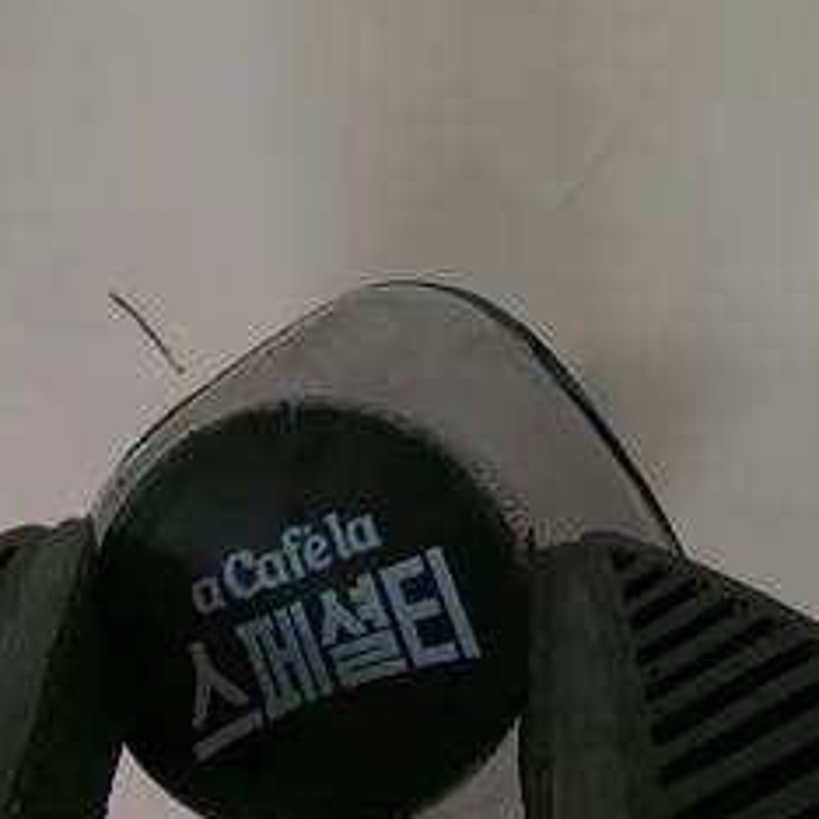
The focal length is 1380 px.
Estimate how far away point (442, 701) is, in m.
0.112
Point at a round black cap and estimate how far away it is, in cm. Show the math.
Position in the image: (313, 575)
Opposite edges: (106, 621), (523, 621)
Apparent size = 523 - 106 = 417 px
Real size ≈ 3.5 cm
Distance = focal length × real size / apparent size = 1380 × 3.5 / 417 = 11.6 cm
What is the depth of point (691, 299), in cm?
27.7
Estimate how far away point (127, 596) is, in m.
0.115
